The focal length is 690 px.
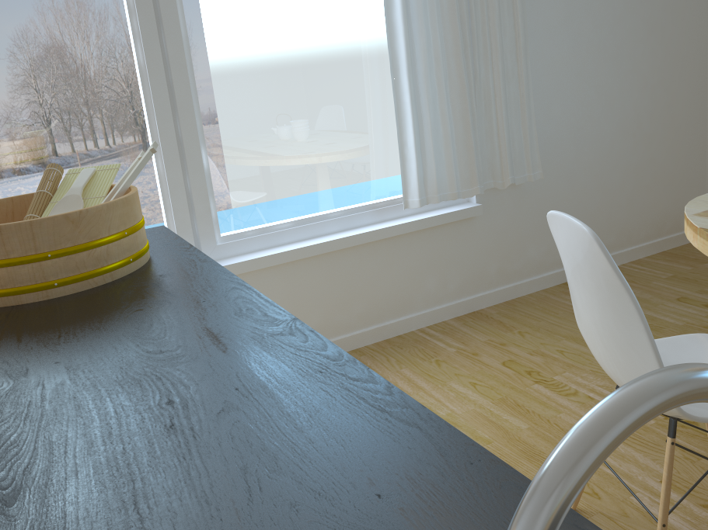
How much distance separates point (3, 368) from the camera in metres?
0.88

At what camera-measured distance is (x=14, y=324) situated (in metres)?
1.05

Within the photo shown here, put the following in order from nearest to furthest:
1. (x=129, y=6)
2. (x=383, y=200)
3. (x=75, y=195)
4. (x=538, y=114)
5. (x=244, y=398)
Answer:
(x=244, y=398) < (x=75, y=195) < (x=129, y=6) < (x=383, y=200) < (x=538, y=114)

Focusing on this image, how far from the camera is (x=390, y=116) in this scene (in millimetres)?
3145

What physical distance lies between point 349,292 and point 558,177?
131cm

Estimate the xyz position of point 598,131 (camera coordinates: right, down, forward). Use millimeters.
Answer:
(1304, -712, 3636)

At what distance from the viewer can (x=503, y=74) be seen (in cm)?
315

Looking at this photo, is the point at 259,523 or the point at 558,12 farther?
the point at 558,12

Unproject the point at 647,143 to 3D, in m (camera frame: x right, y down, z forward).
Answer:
(1.64, -0.68, 3.83)

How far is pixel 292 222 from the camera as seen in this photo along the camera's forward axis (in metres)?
3.01

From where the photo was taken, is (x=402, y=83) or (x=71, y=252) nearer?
(x=71, y=252)

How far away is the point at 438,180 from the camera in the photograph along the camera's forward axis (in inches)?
121

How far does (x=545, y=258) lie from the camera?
11.9 ft

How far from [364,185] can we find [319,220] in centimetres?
28

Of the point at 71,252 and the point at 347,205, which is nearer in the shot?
the point at 71,252

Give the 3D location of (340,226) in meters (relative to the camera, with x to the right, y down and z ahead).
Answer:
(-0.06, -0.18, 3.10)

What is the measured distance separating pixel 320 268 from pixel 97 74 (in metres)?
1.20

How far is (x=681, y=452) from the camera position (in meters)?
2.16

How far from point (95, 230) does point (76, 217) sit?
1.6 inches

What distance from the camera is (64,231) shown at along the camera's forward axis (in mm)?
1148

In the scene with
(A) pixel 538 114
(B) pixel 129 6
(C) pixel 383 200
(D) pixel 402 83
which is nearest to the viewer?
(B) pixel 129 6

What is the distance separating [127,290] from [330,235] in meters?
1.93

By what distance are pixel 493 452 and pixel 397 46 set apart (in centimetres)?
171
